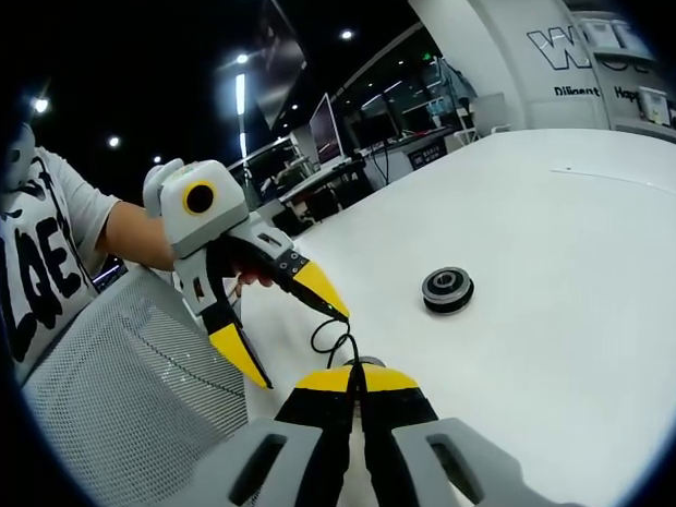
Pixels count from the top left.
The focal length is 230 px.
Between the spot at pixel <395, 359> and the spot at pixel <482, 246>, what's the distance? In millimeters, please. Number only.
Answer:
153
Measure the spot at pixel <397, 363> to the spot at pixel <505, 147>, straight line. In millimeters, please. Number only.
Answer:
708
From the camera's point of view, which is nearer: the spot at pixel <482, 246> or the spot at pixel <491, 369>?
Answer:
spot at pixel <491, 369>
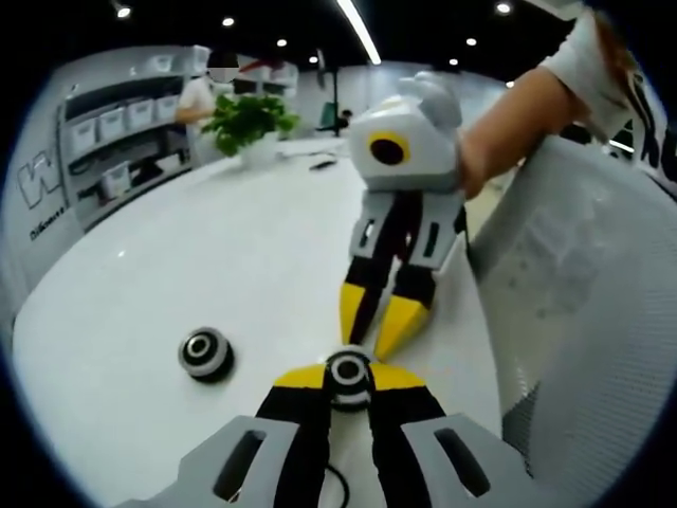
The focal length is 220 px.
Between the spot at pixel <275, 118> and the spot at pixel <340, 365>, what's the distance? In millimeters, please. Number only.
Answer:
783
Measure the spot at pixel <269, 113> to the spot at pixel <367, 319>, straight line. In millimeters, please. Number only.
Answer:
749
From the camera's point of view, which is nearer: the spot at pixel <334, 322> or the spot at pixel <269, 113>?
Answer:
spot at pixel <334, 322>
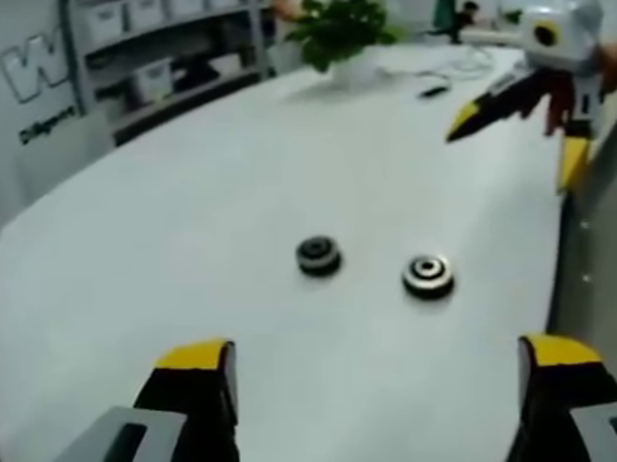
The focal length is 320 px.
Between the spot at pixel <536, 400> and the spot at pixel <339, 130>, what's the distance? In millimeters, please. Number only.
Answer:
600
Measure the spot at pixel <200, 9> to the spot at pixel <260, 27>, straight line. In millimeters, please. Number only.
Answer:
612
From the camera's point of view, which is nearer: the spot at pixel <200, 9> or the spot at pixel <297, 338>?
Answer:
spot at pixel <297, 338>
